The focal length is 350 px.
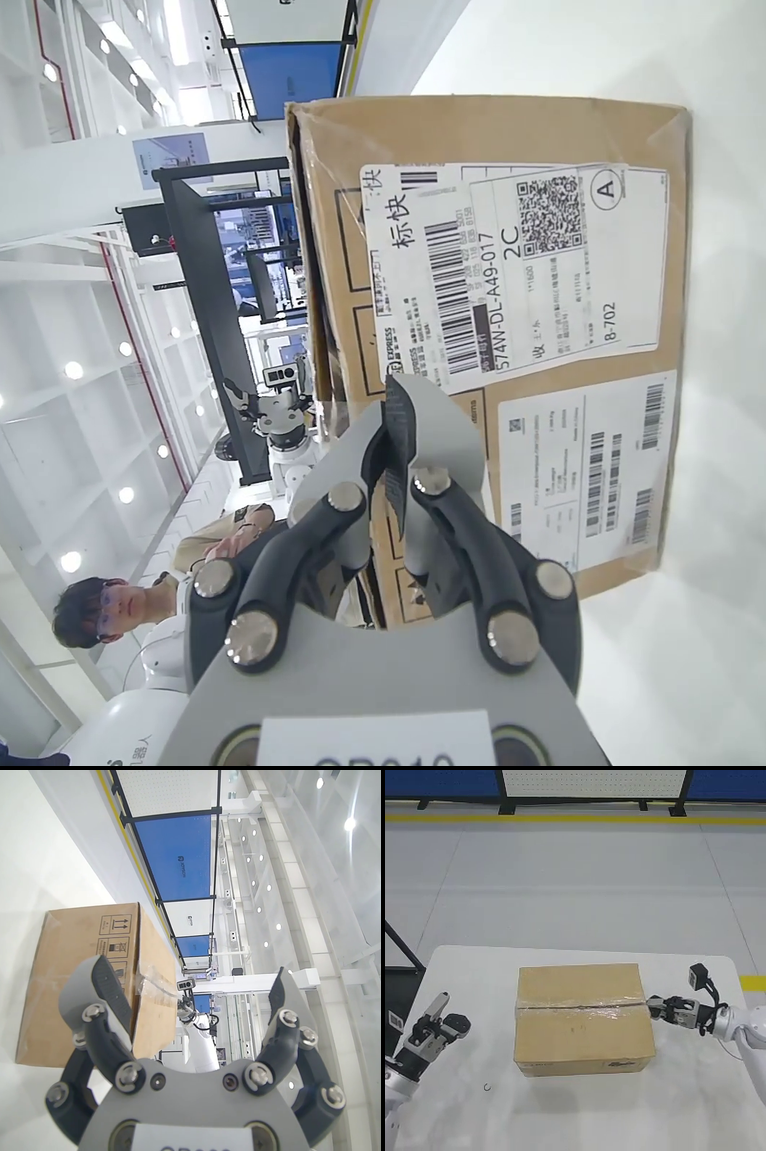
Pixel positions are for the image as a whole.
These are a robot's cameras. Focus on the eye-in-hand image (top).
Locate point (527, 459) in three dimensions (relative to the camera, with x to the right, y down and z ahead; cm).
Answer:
(6.4, 3.5, 15.2)

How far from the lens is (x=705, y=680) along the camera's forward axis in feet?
0.534

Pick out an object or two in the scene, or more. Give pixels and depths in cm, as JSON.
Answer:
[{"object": "smaller label", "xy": [589, 463], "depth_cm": 15.8}, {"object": "shipping label", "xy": [512, 267], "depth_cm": 13.0}]

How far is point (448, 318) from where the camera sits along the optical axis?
0.131 m

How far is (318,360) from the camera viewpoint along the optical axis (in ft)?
0.450

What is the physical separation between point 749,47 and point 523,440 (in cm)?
16.6

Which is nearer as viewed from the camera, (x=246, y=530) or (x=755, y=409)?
(x=755, y=409)

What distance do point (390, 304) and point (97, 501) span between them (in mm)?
5583

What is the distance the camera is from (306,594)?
70mm

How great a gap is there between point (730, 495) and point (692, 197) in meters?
0.131

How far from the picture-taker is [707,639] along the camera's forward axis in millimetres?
160

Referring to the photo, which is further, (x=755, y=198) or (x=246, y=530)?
(x=246, y=530)

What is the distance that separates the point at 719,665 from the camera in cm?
15.4

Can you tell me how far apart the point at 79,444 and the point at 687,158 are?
5601 millimetres

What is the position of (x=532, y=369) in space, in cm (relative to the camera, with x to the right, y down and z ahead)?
(6.1, -0.5, 14.1)

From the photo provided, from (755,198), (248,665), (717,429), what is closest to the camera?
(248,665)

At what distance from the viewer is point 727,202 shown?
118mm

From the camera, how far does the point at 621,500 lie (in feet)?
0.547
